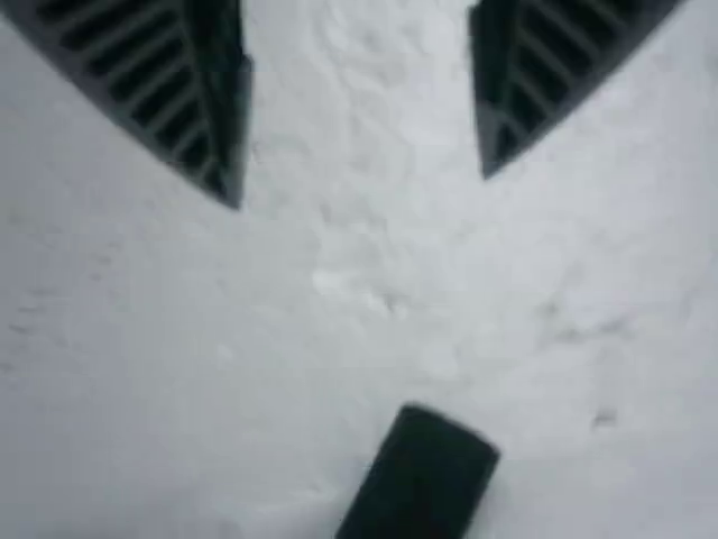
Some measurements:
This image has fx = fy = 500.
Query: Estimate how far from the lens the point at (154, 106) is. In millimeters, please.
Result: I'd say 73 millimeters.
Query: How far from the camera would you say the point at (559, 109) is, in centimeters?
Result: The point at (559, 109) sits about 7.5 centimeters away.
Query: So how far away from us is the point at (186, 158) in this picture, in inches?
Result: It's 3.2 inches away.
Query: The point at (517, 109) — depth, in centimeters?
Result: Roughly 7.9 centimeters from the viewpoint.
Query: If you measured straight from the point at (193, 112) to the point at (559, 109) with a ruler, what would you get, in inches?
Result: I'd say 2.2 inches.
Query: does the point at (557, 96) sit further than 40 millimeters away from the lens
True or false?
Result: True.
